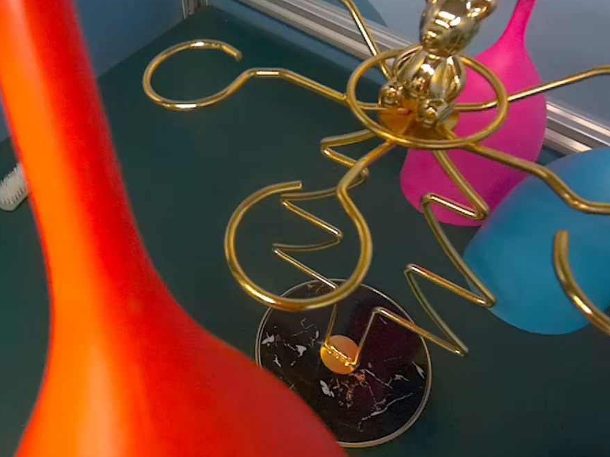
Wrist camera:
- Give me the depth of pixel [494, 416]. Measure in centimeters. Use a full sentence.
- The image puts pixel [494, 416] at a depth of 46.0 cm.
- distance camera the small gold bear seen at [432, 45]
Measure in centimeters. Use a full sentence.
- The small gold bear seen at [432, 45] appears at a camera distance of 21.3 cm.
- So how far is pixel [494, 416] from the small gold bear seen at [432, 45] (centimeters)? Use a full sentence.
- The straight-line distance between pixel [494, 416] and the small gold bear seen at [432, 45] is 35.1 cm.
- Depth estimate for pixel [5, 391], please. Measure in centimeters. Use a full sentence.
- Pixel [5, 391] has a depth from the camera of 40.8 cm.
